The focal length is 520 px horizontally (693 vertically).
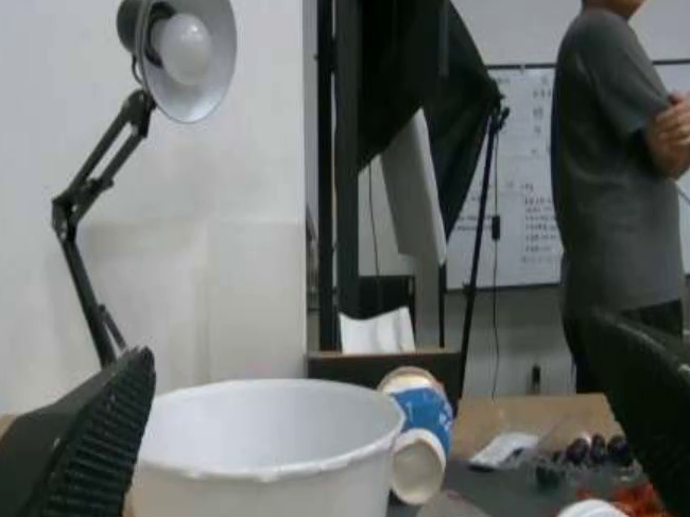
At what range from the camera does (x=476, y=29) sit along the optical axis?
288.2 centimetres

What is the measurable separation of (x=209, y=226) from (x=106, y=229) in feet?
0.593

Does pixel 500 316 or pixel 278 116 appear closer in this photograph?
pixel 278 116

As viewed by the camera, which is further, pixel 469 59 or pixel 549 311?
pixel 549 311

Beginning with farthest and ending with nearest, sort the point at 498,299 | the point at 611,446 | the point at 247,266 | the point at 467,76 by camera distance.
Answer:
the point at 498,299, the point at 467,76, the point at 247,266, the point at 611,446

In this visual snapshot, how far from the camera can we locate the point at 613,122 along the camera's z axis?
52.00 inches

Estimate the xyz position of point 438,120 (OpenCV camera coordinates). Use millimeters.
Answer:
(257, -279, 1439)

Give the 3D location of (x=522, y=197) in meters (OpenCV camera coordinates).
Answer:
(0.939, -0.233, 2.779)

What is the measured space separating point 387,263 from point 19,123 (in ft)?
7.240

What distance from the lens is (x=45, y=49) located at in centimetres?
78.7

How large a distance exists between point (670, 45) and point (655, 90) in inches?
80.68

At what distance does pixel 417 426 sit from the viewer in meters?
0.495

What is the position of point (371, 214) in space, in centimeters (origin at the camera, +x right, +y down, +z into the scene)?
(14.0, -16.6, 276.6)

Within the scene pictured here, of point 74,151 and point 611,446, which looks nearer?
point 611,446

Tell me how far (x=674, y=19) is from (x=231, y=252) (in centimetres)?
310.2

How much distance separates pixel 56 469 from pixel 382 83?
3.144ft

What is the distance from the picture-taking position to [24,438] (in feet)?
0.264

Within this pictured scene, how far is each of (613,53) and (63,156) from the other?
1232mm

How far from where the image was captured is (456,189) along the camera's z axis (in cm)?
145.9

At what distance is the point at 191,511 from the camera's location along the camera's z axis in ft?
0.957

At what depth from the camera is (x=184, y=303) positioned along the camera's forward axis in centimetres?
81.5

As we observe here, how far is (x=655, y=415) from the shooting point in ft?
0.312

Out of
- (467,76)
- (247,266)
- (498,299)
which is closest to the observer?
(247,266)
